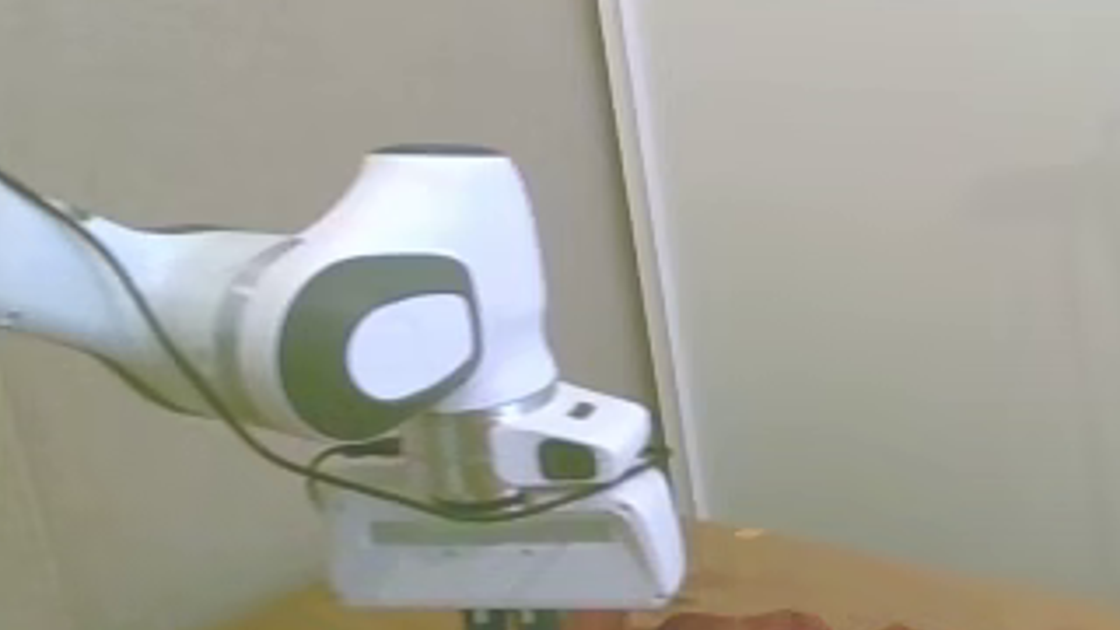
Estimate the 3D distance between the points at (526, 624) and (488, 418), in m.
0.135
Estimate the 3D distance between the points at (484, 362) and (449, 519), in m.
0.107
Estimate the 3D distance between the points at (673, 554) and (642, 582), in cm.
2.4
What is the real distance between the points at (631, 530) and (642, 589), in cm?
3.6
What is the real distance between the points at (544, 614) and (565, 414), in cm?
11.8
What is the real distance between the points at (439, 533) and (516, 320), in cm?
13.7
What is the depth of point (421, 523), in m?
0.764
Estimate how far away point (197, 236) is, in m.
0.703
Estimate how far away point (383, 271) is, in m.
0.639
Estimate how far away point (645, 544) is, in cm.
73.3
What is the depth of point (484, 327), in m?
0.699
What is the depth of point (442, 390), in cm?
66.4
